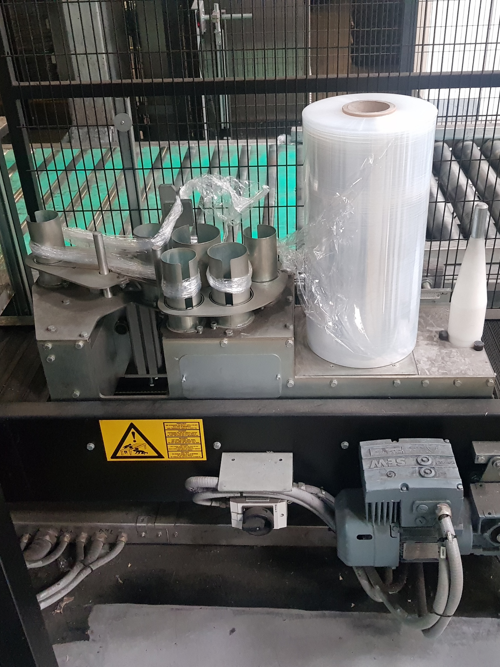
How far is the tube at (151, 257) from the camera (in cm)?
149.0
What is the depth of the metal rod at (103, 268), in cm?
149.0
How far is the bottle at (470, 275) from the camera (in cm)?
139.1
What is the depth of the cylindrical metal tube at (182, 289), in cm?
136.8
